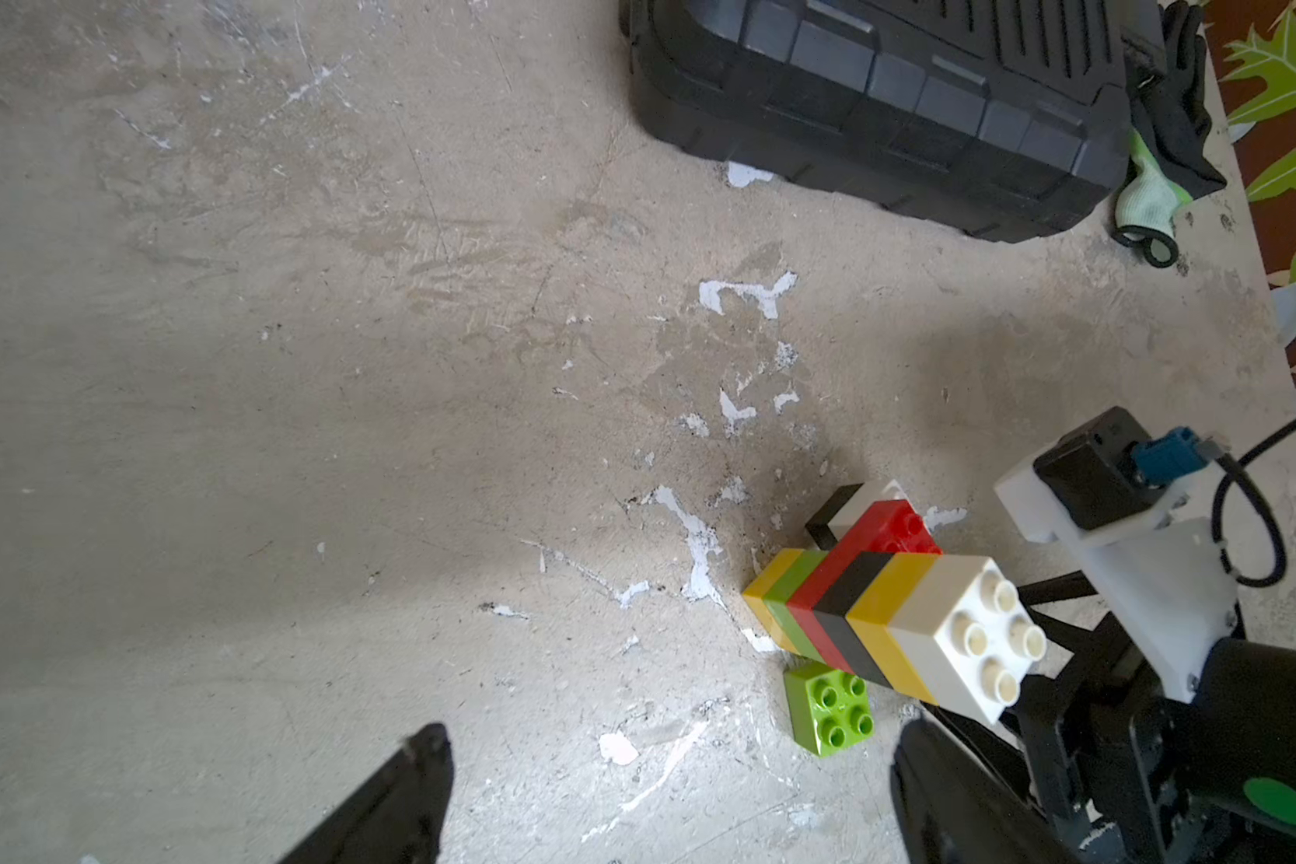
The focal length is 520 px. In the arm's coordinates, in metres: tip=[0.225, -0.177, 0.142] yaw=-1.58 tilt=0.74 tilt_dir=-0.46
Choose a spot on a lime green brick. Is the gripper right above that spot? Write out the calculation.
Lime green brick: at (828, 694)
Spot straight below the gripper: (567, 645)
Offset right in the picture ≈ 0.114 m
Offset up in the picture ≈ -0.024 m
Picture right, in the arm's axes = (cos(yaw), sin(yaw)) = (cos(-1.58), sin(-1.58)) = (-0.009, -1.000)
Picture up, in the arm's axes = (-sin(yaw), cos(yaw)) = (1.000, -0.009)
Move = offset right × picture right + offset up × picture up = 0.114 × (-0.009, -1.000) + (-0.024) × (1.000, -0.009) = (-0.025, -0.114) m
Goal = tip + move = (0.225, -0.177) + (-0.025, -0.114) = (0.200, -0.291) m
Distance to move = √((-0.025)² + (-0.114)²) = 0.117 m
Lined up (within 0.02 m)? 0.117 ≥ 0.02, so no
